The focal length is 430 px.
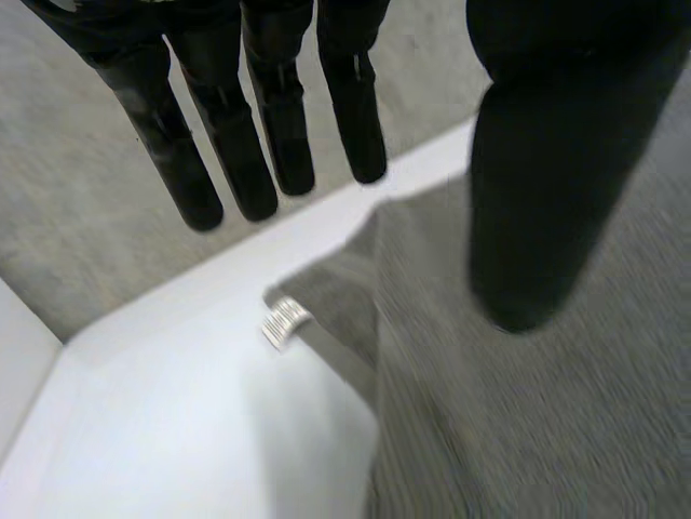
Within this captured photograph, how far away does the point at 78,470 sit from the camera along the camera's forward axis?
0.34 metres

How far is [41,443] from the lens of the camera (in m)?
0.40

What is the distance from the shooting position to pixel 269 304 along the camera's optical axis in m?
0.42

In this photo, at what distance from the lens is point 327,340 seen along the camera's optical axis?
32.4cm

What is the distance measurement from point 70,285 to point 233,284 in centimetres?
26.6

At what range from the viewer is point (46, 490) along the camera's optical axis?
0.33 m

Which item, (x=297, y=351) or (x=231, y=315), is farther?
(x=231, y=315)

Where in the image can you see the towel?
(518, 411)

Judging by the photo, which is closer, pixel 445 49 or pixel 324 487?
pixel 324 487

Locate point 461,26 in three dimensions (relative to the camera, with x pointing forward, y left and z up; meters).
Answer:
(0.652, -0.178, 0.367)

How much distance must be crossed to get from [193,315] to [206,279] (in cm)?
9.2

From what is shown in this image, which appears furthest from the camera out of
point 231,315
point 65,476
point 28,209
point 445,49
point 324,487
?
point 445,49

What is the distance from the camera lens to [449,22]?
64.3 cm

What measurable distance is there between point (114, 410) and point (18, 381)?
18.6 centimetres

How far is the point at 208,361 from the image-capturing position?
0.39 metres

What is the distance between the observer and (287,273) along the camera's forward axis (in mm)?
482

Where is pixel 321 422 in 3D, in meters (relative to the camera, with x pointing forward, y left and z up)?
(0.268, 0.016, -0.101)

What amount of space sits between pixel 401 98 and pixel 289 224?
0.26 metres
